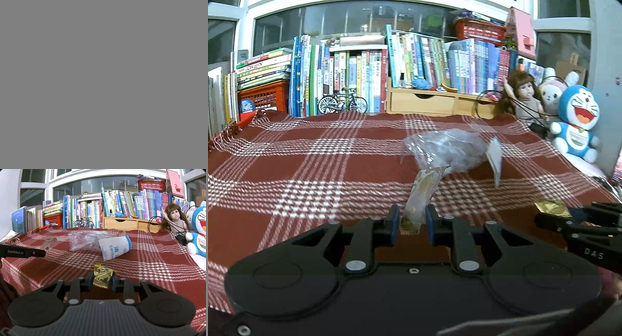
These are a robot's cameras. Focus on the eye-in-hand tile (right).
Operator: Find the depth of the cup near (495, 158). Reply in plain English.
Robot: Looks like 30.1 centimeters.
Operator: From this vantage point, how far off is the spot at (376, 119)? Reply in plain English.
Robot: Maybe 56.6 centimeters.
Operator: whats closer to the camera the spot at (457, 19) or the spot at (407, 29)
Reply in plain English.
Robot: The spot at (457, 19), it seems.
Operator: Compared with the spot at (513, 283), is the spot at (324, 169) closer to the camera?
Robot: no
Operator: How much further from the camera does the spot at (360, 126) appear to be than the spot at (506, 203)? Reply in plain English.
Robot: The gap is 23.0 centimeters.
